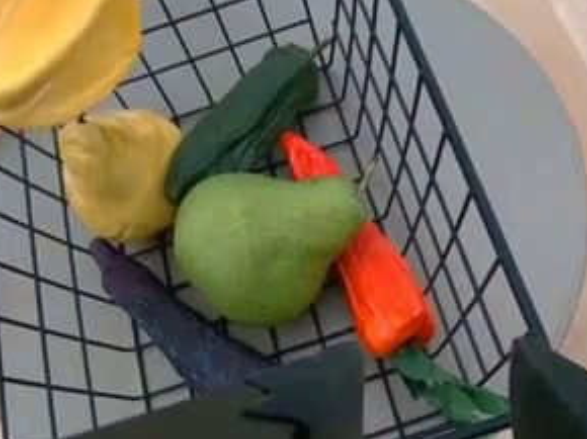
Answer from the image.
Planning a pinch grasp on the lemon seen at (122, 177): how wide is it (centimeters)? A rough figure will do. about 5 cm
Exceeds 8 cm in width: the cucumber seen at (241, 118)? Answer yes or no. no
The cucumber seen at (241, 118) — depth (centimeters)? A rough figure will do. about 36 cm
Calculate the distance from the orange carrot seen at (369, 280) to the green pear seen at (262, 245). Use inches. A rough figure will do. about 2 in
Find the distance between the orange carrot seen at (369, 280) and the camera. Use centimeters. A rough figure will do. about 32 cm
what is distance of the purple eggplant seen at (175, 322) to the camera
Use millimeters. about 337 mm
